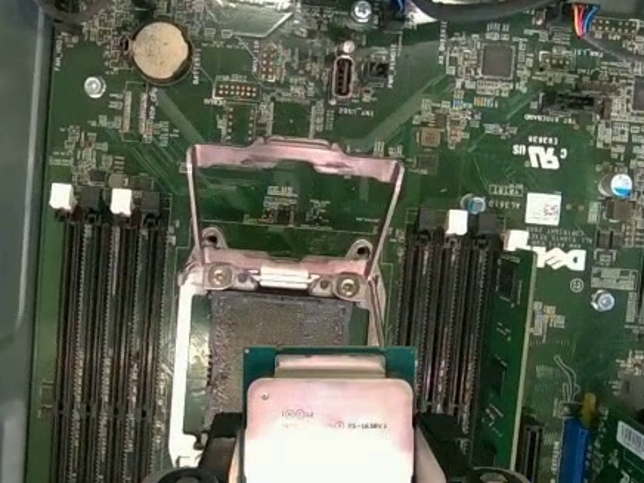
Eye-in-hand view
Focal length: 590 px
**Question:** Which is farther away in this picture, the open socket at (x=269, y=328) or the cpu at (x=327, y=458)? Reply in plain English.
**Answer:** The open socket is further away.

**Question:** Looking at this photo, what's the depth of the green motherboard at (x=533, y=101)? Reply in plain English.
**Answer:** Close to 22.0 cm.

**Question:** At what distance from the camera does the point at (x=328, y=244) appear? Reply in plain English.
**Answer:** That's 22.0 cm.

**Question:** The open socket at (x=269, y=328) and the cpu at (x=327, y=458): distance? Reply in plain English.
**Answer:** It's about 7.2 cm.

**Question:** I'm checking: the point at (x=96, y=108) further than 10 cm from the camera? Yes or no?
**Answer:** yes

